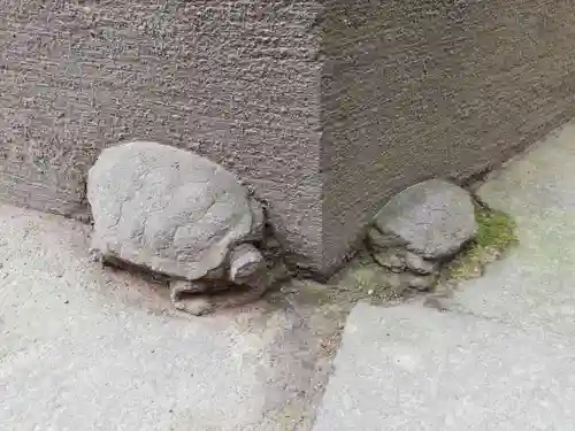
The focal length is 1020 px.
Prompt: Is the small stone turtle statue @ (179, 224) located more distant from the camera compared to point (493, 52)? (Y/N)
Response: N

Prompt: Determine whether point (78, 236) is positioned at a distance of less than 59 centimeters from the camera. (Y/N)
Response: N

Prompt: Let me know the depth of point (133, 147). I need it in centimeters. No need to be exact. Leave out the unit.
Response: 100

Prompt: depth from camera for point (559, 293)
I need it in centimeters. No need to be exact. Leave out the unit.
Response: 97

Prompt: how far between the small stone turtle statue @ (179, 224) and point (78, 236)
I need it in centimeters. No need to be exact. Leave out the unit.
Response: 18

